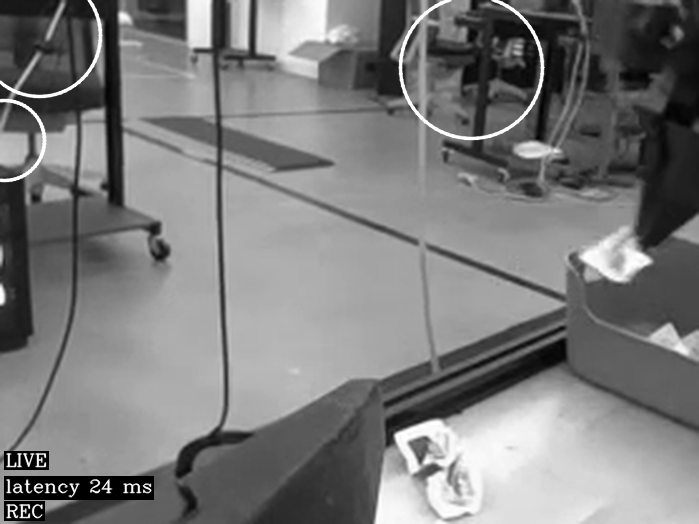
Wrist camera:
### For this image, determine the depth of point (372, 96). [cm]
565

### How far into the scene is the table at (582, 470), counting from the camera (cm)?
43

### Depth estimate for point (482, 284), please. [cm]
292

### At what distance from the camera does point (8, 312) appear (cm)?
236

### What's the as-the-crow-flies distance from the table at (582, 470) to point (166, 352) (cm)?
203

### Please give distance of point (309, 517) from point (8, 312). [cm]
244

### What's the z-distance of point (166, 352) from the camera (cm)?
236

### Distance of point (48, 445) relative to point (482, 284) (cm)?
152

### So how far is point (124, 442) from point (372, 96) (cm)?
405

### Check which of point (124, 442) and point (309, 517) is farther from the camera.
point (124, 442)

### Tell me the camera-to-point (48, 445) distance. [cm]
195

